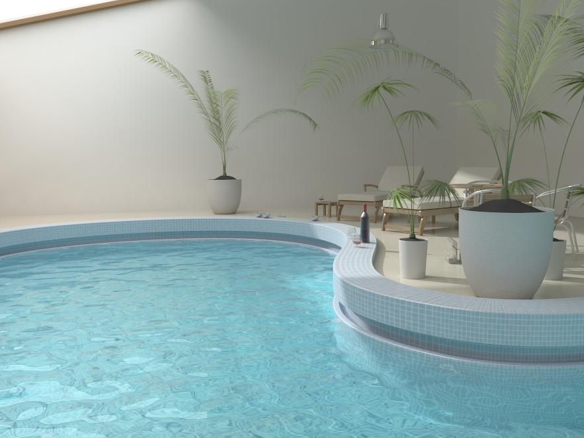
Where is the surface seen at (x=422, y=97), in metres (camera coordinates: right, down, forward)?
(2.86, -2.67, 12.90)

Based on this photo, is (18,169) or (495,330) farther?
(18,169)

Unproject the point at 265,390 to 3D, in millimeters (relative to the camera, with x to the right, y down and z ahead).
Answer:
(-146, 955, 3266)

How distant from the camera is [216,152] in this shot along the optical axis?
11.9 m

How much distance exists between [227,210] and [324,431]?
836 centimetres

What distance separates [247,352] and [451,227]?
5.38m

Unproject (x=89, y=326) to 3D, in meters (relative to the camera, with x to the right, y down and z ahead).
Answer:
(-1.57, 0.84, 4.58)

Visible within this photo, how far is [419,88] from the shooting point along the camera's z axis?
12.9m

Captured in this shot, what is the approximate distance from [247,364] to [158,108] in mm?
8770

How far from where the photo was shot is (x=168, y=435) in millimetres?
2756

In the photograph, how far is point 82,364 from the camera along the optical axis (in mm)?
3733

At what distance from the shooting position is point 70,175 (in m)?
11.3

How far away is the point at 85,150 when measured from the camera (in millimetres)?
11310

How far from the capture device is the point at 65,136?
1120 centimetres

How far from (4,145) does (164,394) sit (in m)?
9.28

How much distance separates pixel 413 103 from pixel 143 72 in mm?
5729

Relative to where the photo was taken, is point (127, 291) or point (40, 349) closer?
point (40, 349)

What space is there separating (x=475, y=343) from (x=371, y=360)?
26.7 inches

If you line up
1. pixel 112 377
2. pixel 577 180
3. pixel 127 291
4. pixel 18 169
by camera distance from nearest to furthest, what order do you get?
pixel 112 377
pixel 127 291
pixel 577 180
pixel 18 169

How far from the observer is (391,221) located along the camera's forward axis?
9452 millimetres

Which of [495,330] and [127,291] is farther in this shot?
[127,291]

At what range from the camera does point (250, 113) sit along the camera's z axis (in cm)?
1202

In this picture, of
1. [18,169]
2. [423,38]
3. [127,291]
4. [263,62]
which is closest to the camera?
[127,291]
